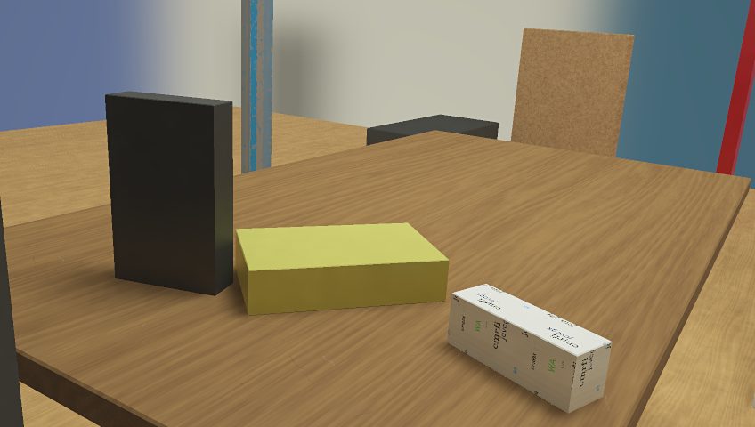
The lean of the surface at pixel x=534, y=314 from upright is 90 deg.
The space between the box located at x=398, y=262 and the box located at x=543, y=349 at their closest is 2.7 in.
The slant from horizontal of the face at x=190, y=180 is 90 deg.
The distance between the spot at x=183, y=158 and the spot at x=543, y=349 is 14.3 in.
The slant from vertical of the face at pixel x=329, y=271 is 0 deg.
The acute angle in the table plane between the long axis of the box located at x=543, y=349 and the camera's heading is 38 deg.
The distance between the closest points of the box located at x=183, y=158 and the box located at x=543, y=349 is 9.1 in.
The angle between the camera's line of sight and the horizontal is 16 deg.
